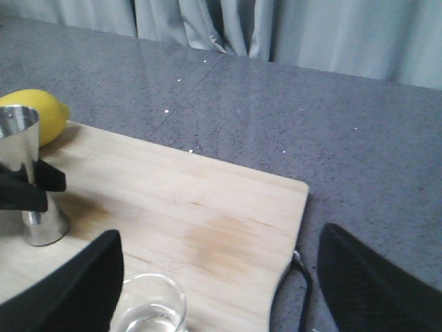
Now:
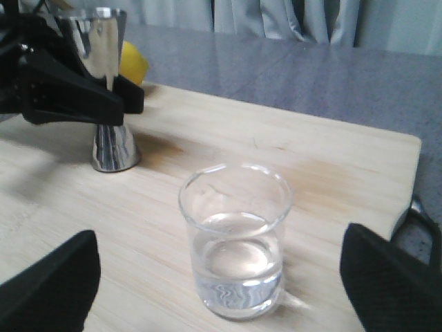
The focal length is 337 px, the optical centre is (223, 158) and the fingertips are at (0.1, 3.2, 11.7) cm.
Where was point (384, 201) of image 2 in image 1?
[272, 257]
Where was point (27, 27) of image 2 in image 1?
out of view
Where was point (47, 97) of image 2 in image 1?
out of view
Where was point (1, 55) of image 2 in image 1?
out of view
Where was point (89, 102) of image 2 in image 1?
[13, 194]
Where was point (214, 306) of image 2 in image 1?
out of view
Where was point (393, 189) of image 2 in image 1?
[280, 244]
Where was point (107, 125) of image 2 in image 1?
[33, 210]
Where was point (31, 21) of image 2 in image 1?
out of view
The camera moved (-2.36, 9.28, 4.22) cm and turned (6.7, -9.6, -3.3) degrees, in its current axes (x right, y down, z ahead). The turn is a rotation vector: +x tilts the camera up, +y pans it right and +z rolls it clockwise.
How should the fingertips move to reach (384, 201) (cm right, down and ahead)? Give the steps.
Same point in image 1: (272, 257)
Lens distortion: small
With the camera's turn undone = (272, 257) rotated by (-6.7, 9.6, 3.3) degrees = (328, 311)
Parallax in y = 311 - 201 = 110 px
Pixels from centre = 311 - 158 = 153 px
Depth = (focal length · move down - pixels from centre · move ahead) / parallax = (337 · 9.28 - 153 · 4.22) / 110 = (3127.36 - 645.66) / 110 = 2481.7 / 110 = 22.6 cm
Right of the camera ≈ 10.6 cm
Down from the camera ≈ 2.8 cm
Offset = (right, down, depth) - fingertips = (10.6, 2.8, 22.6) - (0.1, 3.2, 11.7) = (10.5, -0.4, 10.9) cm
Is that point where the fingertips would close? no
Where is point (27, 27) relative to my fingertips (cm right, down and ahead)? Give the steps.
Same point in image 1: out of view, so can't triangulate
Estimated depth ≈ 25.1 cm
Right of the camera ≈ -14.4 cm
Down from the camera ≈ -9.7 cm
Offset = (right, down, depth) - fingertips = (-14.4, -9.7, 25.1) - (0.1, 3.2, 11.7) = (-14.5, -12.9, 13.4) cm
Is that point where the fingertips would close? no
